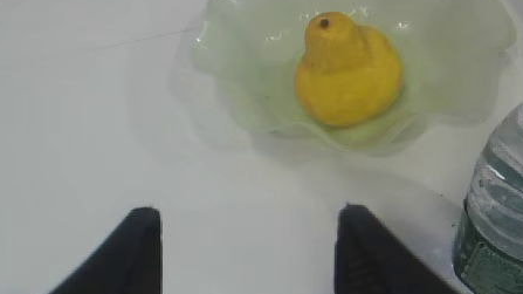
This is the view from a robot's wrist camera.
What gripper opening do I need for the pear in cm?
7.1cm
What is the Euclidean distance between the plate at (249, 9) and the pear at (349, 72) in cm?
12.3cm
